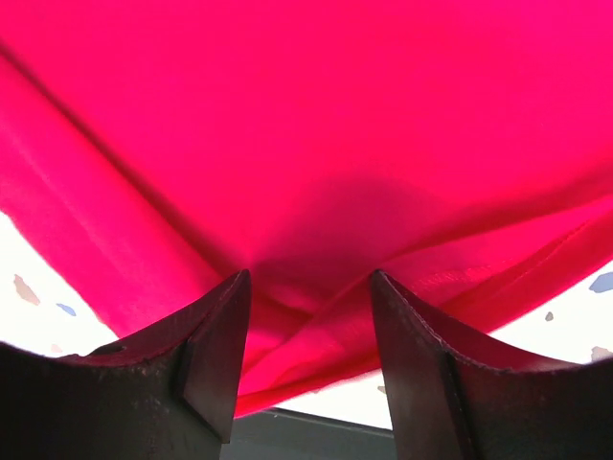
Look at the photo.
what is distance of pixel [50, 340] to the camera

~20.6 cm

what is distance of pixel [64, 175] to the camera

~14.3 cm

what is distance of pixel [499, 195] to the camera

~12.3 cm

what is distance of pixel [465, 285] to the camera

~14.0 cm

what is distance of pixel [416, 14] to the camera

~10.0 cm

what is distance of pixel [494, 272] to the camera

~13.6 cm

